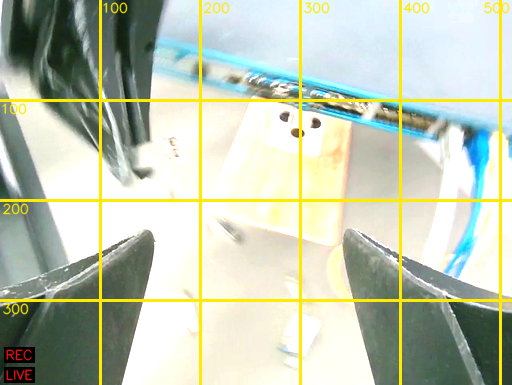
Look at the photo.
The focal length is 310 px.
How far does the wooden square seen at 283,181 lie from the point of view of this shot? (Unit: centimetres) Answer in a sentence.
Measured from the camera, the wooden square seen at 283,181 is 58.3 cm away.
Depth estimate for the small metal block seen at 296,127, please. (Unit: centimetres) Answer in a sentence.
The small metal block seen at 296,127 lies at roughly 56.3 cm from the camera.
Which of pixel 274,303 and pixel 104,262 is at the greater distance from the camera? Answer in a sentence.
As for pixel 274,303 and pixel 104,262, the farther away is pixel 274,303.
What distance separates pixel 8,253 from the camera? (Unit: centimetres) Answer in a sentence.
Pixel 8,253 appears at a camera distance of 49.1 cm.
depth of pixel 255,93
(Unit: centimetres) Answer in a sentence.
From where the picture was taken, pixel 255,93 is about 31.7 cm away.
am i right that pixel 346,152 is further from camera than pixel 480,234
yes
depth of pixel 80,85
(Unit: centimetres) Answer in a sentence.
The camera is separated from pixel 80,85 by 18.8 cm.
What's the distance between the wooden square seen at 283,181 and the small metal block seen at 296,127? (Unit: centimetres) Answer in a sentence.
Going straight from the wooden square seen at 283,181 to the small metal block seen at 296,127 covers 10.0 cm.
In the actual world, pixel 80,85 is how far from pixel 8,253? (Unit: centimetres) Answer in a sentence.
distance from pixel 80,85 to pixel 8,253 is roughly 44.6 cm
